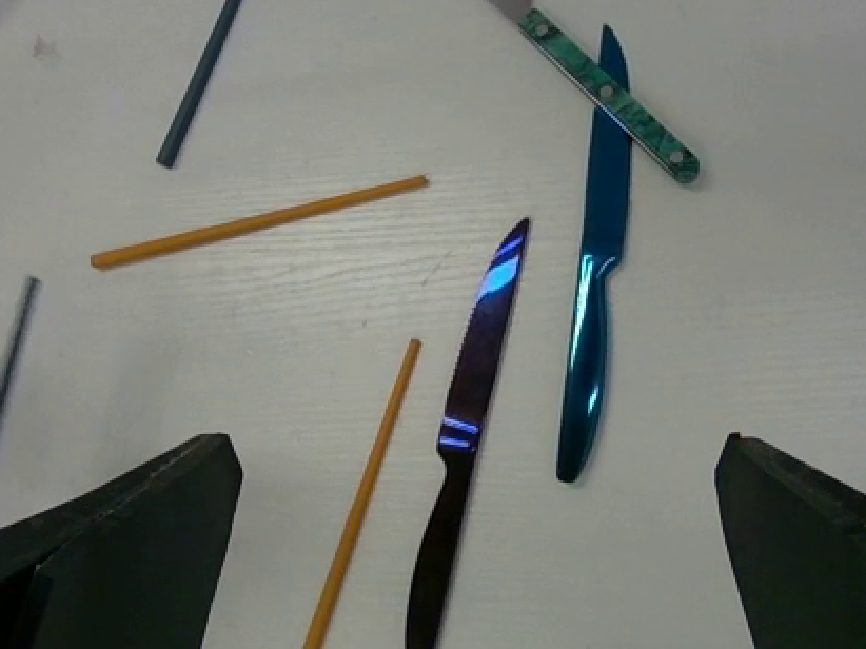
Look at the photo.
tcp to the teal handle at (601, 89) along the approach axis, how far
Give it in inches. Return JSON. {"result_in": 10.0}
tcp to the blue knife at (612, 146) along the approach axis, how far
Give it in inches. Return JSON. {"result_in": 9.3}
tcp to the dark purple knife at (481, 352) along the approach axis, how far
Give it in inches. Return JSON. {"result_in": 6.5}
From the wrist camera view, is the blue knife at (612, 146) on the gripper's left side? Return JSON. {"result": false}
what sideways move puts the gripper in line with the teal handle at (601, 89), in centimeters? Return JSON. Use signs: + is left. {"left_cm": -5.8}
